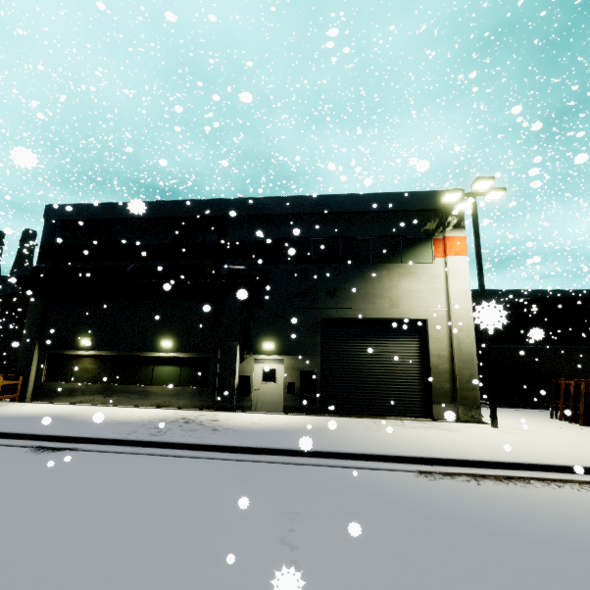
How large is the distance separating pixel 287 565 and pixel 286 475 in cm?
323

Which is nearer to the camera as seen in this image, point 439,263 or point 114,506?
point 114,506

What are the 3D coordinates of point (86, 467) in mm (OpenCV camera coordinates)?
(-4867, 4050, 7234)

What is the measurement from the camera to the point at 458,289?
583 inches

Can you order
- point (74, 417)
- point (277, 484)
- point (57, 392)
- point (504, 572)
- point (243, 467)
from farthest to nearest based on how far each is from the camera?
point (57, 392)
point (74, 417)
point (243, 467)
point (277, 484)
point (504, 572)

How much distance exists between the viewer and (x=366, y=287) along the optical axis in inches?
611

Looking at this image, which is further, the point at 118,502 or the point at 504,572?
the point at 118,502

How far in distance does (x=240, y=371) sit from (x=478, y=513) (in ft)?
37.4

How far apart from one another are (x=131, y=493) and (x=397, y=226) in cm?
1493

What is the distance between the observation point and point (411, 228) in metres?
15.9

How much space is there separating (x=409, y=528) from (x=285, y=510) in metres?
2.04

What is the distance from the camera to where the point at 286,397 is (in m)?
14.8

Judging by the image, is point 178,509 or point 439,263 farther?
point 439,263

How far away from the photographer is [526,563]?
4.17 m

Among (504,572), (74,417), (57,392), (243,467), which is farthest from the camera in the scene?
(57,392)

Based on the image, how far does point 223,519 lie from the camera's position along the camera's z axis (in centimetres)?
506

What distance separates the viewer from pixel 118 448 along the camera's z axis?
859 cm

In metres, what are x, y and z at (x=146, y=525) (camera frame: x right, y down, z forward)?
(-2.30, 3.58, 4.79)

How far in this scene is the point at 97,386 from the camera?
15.9 metres

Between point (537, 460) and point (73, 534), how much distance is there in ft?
32.5

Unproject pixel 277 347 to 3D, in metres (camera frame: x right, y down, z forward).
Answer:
(-0.84, 2.59, 15.35)

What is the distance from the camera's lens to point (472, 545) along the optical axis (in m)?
4.55

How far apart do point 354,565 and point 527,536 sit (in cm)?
295
